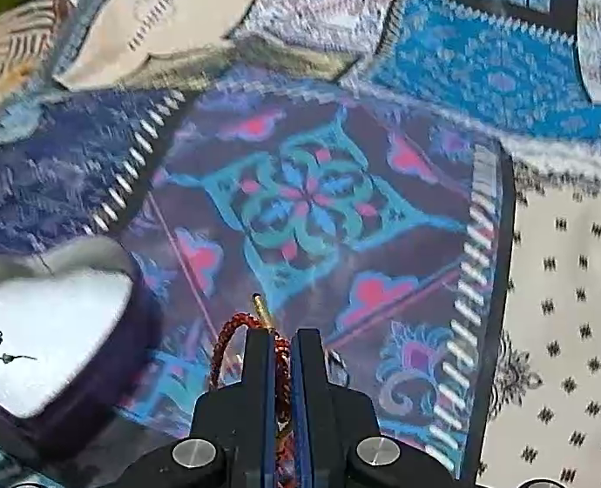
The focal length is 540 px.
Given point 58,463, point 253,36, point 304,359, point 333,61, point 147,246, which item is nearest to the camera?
point 304,359

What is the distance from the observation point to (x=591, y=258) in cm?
24.8

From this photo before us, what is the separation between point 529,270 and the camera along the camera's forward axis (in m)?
0.246

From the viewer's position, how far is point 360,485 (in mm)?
78

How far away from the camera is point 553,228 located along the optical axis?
0.835ft

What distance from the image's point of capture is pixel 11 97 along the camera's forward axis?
0.474m

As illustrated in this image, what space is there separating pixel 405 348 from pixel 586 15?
1.824 ft

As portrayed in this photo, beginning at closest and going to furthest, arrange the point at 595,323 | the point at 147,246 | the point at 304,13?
the point at 595,323 → the point at 147,246 → the point at 304,13

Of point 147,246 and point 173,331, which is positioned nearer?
point 173,331

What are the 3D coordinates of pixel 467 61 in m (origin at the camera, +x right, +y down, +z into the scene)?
(0.180, -0.193, 0.533)

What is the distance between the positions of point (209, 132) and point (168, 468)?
26.5cm

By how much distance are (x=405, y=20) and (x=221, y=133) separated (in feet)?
1.142

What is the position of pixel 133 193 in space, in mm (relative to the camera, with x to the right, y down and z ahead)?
(-97, -29, 303)

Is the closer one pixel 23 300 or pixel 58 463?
pixel 58 463

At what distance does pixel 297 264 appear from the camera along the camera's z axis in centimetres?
26.2

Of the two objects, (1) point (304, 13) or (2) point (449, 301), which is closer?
(2) point (449, 301)

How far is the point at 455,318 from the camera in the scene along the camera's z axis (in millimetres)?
242

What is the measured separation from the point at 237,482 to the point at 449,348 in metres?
0.179

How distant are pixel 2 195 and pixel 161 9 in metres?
0.380

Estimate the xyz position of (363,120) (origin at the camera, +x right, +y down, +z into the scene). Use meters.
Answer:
(0.039, -0.075, 0.320)

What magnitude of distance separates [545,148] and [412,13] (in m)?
0.286

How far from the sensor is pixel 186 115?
1.083ft

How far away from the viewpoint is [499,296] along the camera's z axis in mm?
243
